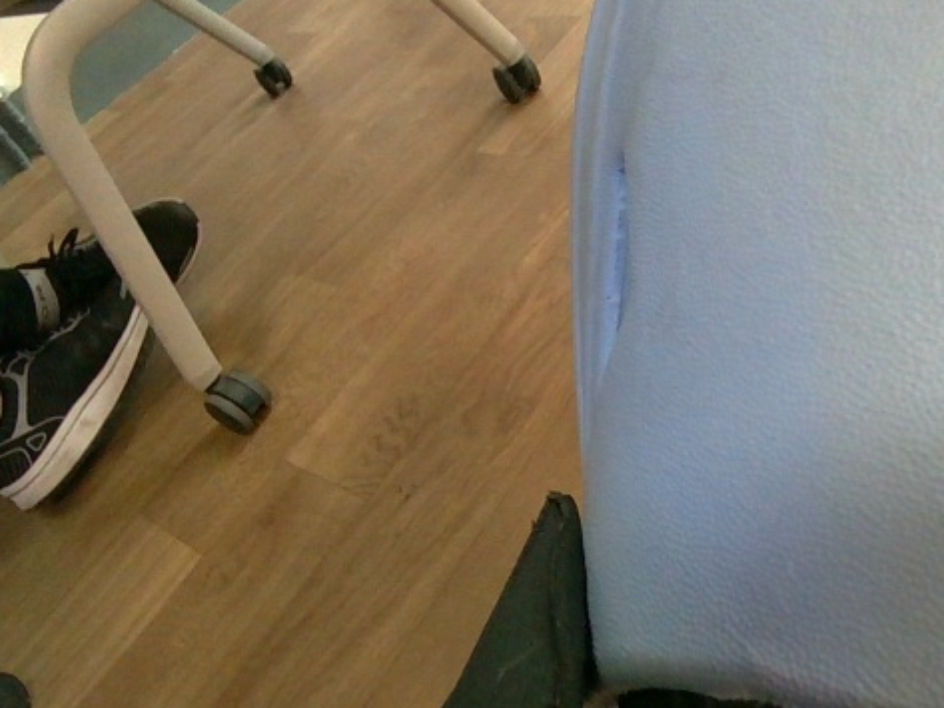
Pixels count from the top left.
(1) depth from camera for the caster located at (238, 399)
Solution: 30.8 in
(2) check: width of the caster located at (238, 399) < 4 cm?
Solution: no
